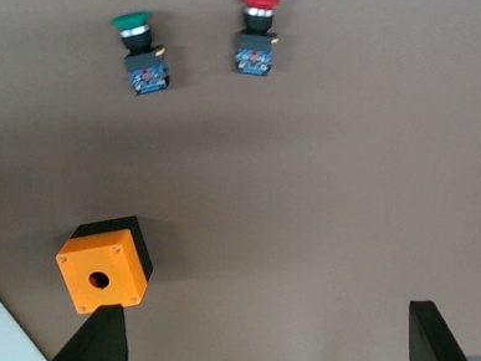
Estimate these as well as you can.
Estimate the left/right move needed to align the gripper with the orange box seen at (105, 270). In inches, please. Positive means right.
=> -7.7
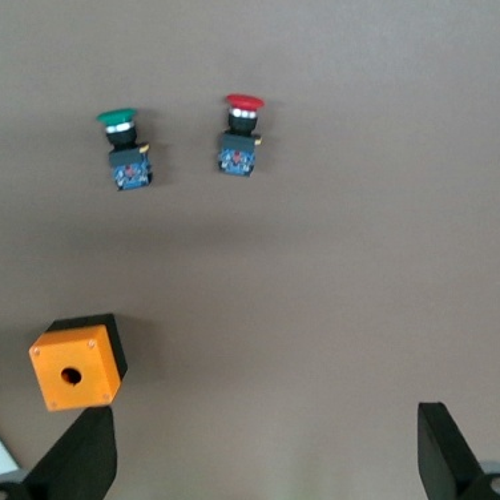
Estimate the left/right move needed to align the gripper with the orange box seen at (77, 357). In inches, please. Count right as positive.
=> -8.8
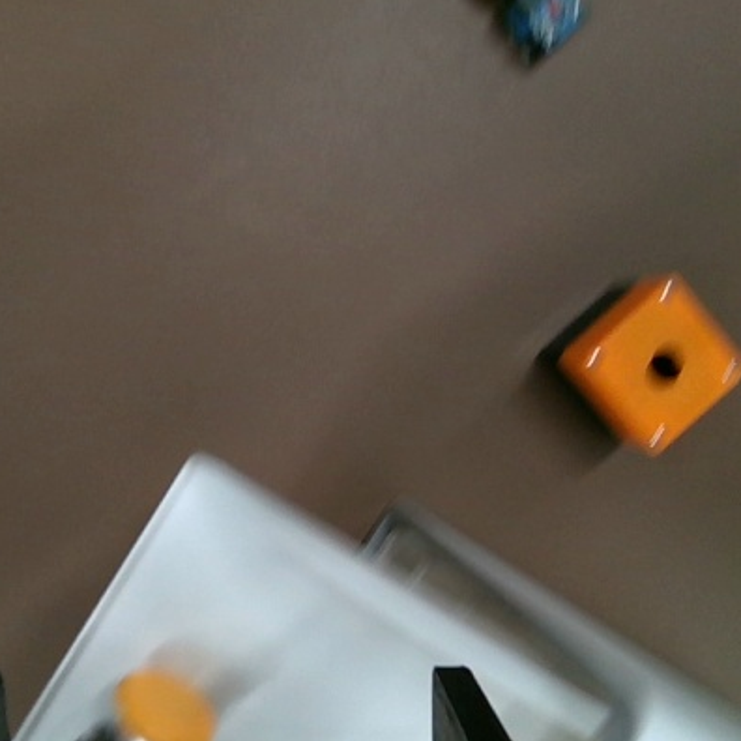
Estimate the left/right move needed to align the gripper with the orange box seen at (652, 363). In inches, please. Use signs: + is right.
=> +9.8
